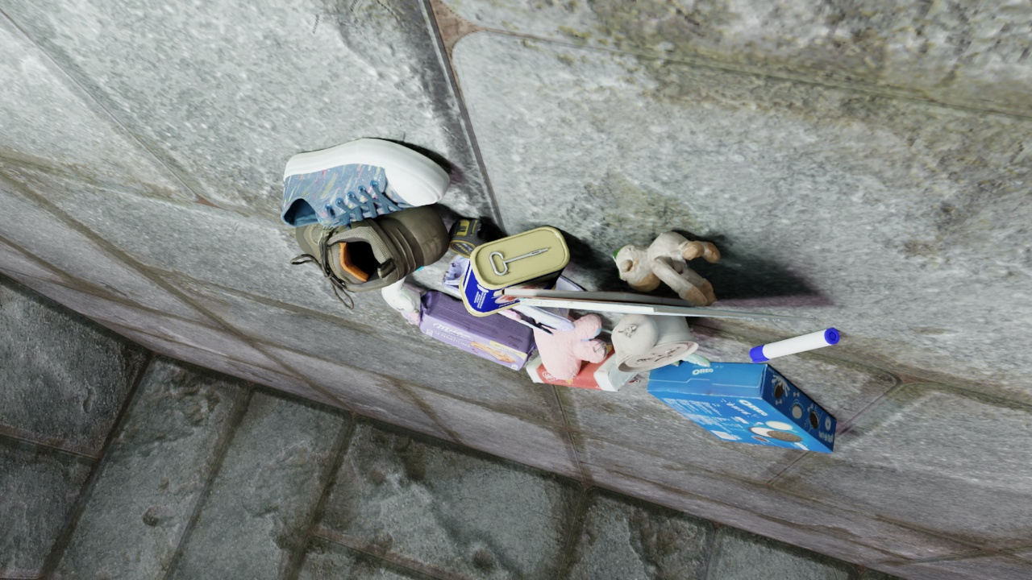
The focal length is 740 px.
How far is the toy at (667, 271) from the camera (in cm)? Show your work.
Edges: (615, 262), (713, 287)
True span parallel to the image plane ≈ 10.0 cm
Span in pixels = √((713 − 615)² + (287 − 262)²) = 101 px
Distance = focal length × true span / span in pixels = 740 × 10.0 / 101 = 73.3 cm
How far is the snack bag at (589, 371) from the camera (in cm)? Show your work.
Edges: (525, 366), (636, 375)
True span parallel to the image plane ≈ 17.0 cm
Span in pixels = √((636 − 525)² + (375 − 366)²) = 111 px
Distance = focal length × true span / span in pixels = 740 × 17.0 / 111 = 113.3 cm
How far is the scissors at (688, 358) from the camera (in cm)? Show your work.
Edges: (602, 332), (710, 362)
True span parallel to the image plane ≈ 15.8 cm
Span in pixels = √((710 − 602)² + (362 − 332)²) = 112 px
Distance = focal length × true span / span in pixels = 740 × 15.8 / 112 = 104.4 cm
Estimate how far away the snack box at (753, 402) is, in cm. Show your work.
Edges: (649, 392), (829, 414)
True span parallel to the image plane ≈ 27.9 cm
Span in pixels = √((829 − 649)² + (414 − 392)²) = 181 px
Distance = focal length × true span / span in pixels = 740 × 27.9 / 181 = 114.1 cm
